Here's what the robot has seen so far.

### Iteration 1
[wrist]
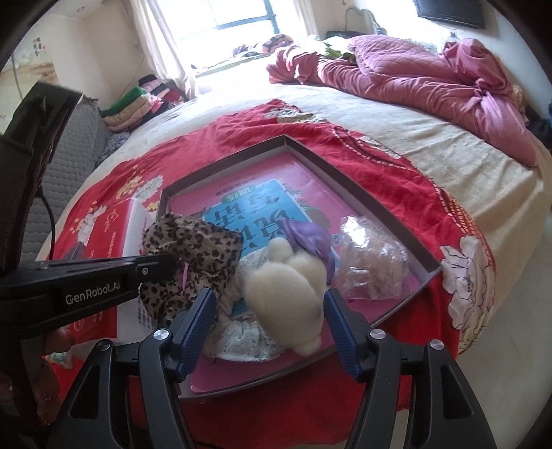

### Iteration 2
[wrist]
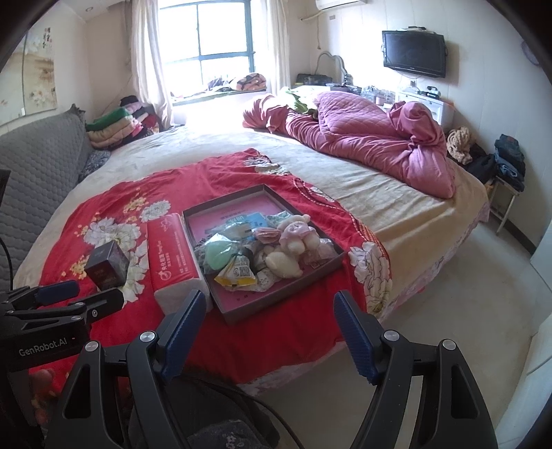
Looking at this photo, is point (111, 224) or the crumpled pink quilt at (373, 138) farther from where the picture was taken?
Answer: The crumpled pink quilt at (373, 138)
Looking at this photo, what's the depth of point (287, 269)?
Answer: 321 mm
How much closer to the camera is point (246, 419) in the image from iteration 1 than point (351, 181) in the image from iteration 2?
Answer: 490 mm
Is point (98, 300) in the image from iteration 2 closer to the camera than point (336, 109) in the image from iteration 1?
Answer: Yes
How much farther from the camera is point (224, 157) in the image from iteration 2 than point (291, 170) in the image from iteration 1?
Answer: 504 mm
